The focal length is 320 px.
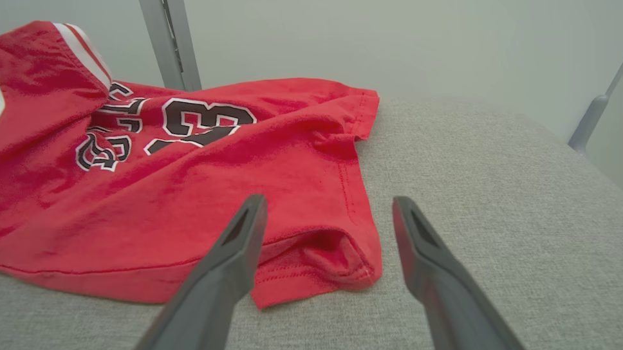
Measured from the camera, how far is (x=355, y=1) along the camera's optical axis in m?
0.599

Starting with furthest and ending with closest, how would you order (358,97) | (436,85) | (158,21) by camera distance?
(436,85)
(158,21)
(358,97)

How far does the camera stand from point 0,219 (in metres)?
0.189

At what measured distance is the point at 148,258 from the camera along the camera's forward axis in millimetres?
172

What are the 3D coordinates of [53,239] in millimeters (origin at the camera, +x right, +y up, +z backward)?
(-143, -36, -174)

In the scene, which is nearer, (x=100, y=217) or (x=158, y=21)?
(x=100, y=217)

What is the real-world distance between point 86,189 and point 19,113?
0.095 m

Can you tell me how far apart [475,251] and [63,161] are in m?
0.289

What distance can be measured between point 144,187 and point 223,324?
14.4 cm

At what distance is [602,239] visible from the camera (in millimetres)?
215

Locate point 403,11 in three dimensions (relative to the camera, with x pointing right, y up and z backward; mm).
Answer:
(179, 318, -613)

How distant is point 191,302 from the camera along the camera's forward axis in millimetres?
68

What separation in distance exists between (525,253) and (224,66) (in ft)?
2.061

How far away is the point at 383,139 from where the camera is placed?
0.991 ft

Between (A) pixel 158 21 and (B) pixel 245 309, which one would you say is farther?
(A) pixel 158 21

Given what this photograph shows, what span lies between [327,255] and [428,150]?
17.0 cm

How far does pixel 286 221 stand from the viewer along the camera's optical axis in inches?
7.15

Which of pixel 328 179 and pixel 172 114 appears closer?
pixel 328 179

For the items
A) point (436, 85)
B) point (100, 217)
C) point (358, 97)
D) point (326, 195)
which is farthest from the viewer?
point (436, 85)

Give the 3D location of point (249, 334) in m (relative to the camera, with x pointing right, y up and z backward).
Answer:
(-0.031, -0.080, -0.156)

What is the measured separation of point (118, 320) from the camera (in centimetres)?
16.0

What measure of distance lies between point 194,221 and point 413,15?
61.2 centimetres

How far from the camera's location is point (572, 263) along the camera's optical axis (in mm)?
197
